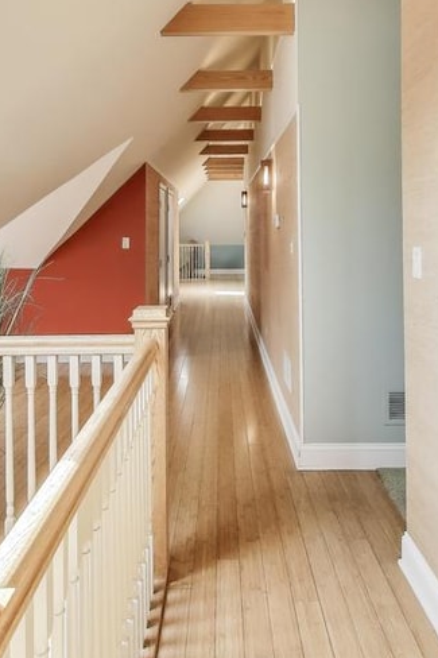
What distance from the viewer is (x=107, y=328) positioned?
6.54m

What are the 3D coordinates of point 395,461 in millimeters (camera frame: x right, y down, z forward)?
(946, 686, 3660)

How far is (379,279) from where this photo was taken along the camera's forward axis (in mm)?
3535

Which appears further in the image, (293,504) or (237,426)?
(237,426)

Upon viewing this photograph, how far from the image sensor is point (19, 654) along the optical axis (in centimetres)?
88

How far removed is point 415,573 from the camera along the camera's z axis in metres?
2.49

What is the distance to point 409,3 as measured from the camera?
7.60 ft

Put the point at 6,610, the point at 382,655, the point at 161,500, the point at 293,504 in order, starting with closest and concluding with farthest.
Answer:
the point at 6,610, the point at 382,655, the point at 161,500, the point at 293,504

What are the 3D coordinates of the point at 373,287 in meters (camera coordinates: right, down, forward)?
(0.83, -0.23, 3.54)

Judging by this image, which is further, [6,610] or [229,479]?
[229,479]

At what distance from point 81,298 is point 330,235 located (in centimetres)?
357

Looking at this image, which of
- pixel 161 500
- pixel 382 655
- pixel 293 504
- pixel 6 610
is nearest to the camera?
pixel 6 610

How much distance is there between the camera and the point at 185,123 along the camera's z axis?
21.5 feet

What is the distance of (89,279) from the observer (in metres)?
6.49

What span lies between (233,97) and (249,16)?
5.50 m

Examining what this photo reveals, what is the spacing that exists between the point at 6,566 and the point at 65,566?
322 mm

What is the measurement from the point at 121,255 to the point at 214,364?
1404 mm

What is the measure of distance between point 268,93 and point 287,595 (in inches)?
169

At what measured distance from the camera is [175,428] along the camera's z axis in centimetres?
444

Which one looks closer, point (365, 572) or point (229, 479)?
point (365, 572)

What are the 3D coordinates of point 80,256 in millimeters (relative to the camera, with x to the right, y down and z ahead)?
(-1359, -730, 6462)

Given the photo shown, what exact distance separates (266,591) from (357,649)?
1.40ft

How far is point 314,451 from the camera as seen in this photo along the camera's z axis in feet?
12.1
